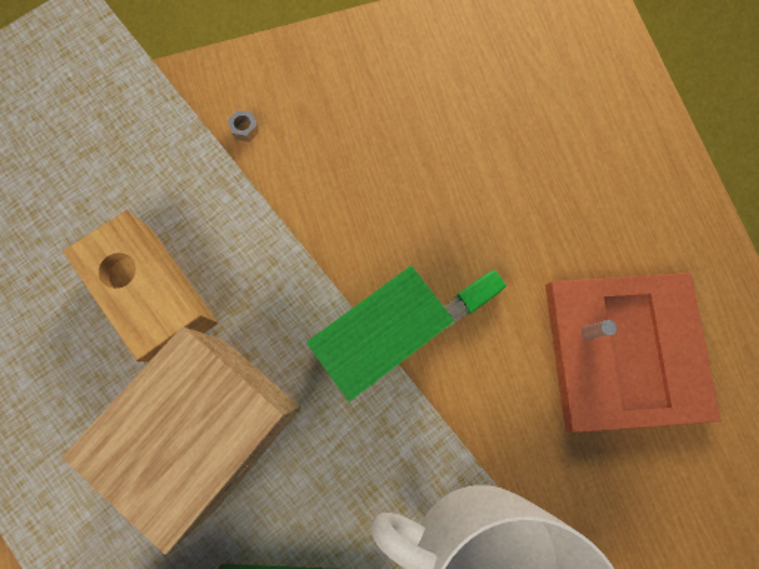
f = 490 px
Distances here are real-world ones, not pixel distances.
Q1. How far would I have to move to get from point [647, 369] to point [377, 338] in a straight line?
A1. 16.6 cm

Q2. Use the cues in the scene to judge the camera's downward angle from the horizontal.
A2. 78 degrees

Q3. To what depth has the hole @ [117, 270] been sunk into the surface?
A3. 1.1 cm

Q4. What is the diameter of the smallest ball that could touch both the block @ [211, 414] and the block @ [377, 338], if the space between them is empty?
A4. 2.5 cm

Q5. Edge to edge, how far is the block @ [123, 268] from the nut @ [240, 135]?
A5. 7.6 cm

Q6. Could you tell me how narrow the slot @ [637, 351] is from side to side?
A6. 2.9 cm

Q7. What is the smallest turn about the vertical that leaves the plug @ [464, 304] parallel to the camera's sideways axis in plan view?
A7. 35 degrees

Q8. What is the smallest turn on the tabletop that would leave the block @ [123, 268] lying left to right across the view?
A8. 52 degrees

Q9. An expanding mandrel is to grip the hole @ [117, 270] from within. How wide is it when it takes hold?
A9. 1.9 cm

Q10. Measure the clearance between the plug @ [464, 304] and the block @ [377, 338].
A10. 0.6 cm

